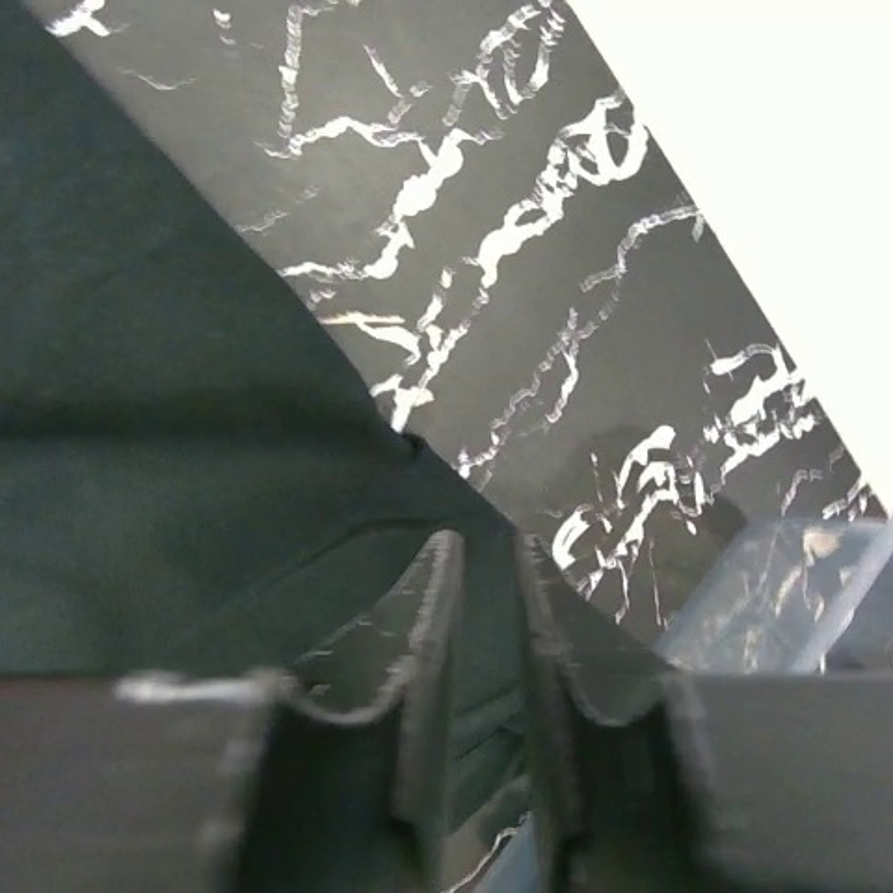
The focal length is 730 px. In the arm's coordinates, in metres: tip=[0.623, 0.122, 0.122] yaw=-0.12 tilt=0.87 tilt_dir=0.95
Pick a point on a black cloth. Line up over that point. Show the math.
Black cloth: at (149, 475)
Going straight down, the gripper lands at: (336, 478)
Offset right in the picture ~ -0.055 m
Offset up in the picture ~ 0.005 m
Picture right, in the arm's axes = (cos(yaw), sin(yaw)) = (cos(-0.12), sin(-0.12)) = (0.993, -0.120)
Picture up, in the arm's axes = (-sin(yaw), cos(yaw)) = (0.120, 0.993)
Move = offset right * picture right + offset up * picture up = -0.055 * (0.993, -0.120) + 0.005 * (0.120, 0.993) = (-0.054, 0.012) m
Target = tip + move = (0.623, 0.122) + (-0.054, 0.012) = (0.569, 0.134) m
Length of the move = sqrt((-0.054)**2 + 0.012**2) = 0.055 m
Already lined up (within 0.02 m)? 0.055 >= 0.02, so no
